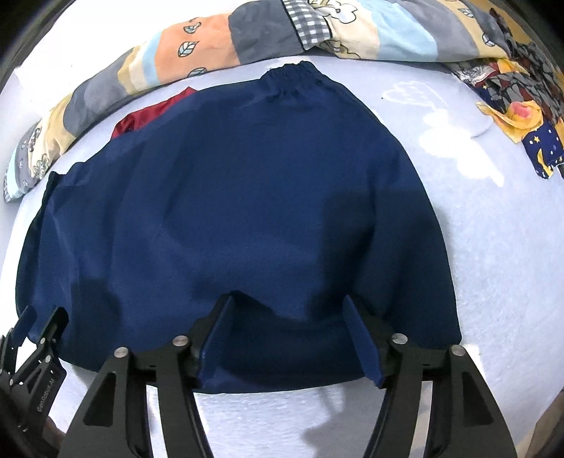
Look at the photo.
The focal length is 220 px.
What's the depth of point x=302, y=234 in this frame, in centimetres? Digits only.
12.2
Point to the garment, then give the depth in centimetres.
x=229, y=194, 13.5 centimeters
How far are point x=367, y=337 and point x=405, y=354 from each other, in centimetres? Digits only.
1.8
